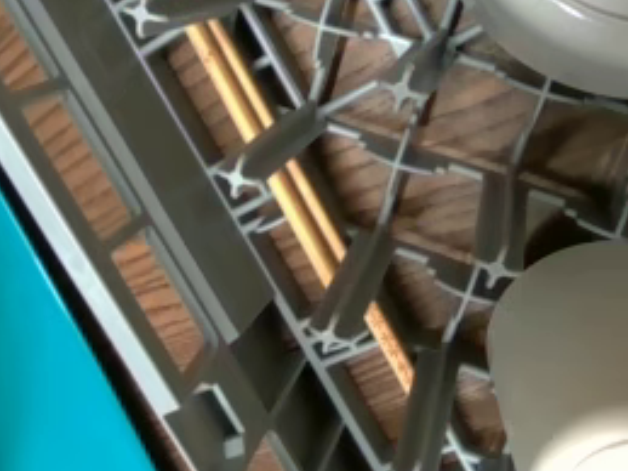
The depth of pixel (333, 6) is 0.27 m.
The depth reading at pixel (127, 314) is 0.23 m.
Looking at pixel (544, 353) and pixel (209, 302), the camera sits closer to pixel (544, 353).
